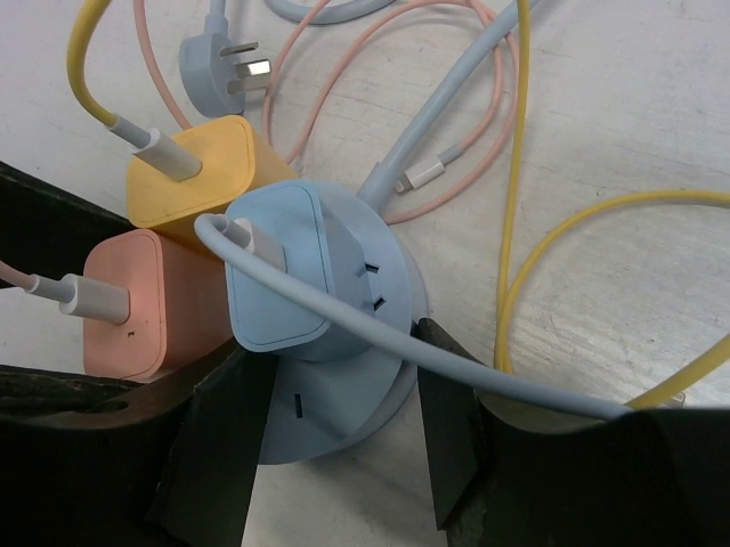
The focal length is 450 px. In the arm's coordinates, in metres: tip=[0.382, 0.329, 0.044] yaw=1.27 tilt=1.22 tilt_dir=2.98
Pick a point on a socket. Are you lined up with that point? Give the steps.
Socket: at (331, 400)
Spot straight below the gripper: (346, 329)
Error right in the image ≈ -0.002 m
Error up in the image ≈ -0.024 m
Image right, in the arm's axes = (cos(yaw), sin(yaw)) = (cos(1.27), sin(1.27)) = (0.296, 0.955)
Image up, in the arm's axes = (-sin(yaw), cos(yaw)) = (-0.955, 0.296)
Move = error right × image right + error up × image up = -0.002 × (0.296, 0.955) + (-0.024) × (-0.955, 0.296) = (0.022, -0.009) m
New position = tip + move = (0.382, 0.329) + (0.022, -0.009) = (0.404, 0.320) m
Distance to move = √(0.022² + (-0.009)²) = 0.024 m
Lined up (within 0.02 m)? 0.024 ≥ 0.02, so no
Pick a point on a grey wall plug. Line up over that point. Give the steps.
Grey wall plug: at (224, 75)
Spot straight below the gripper: (346, 329)
Error right in the image ≈ -0.062 m
Error up in the image ≈ 0.121 m
Image right, in the arm's axes = (cos(yaw), sin(yaw)) = (cos(1.27), sin(1.27)) = (0.296, 0.955)
Image up, in the arm's axes = (-sin(yaw), cos(yaw)) = (-0.955, 0.296)
Move = error right × image right + error up × image up = -0.062 × (0.296, 0.955) + 0.121 × (-0.955, 0.296) = (-0.134, -0.023) m
New position = tip + move = (0.382, 0.329) + (-0.134, -0.023) = (0.248, 0.306) m
Distance to move = √((-0.134)² + (-0.023)²) = 0.136 m
Lined up to begin with (within 0.02 m)? 0.136 ≥ 0.02, so no
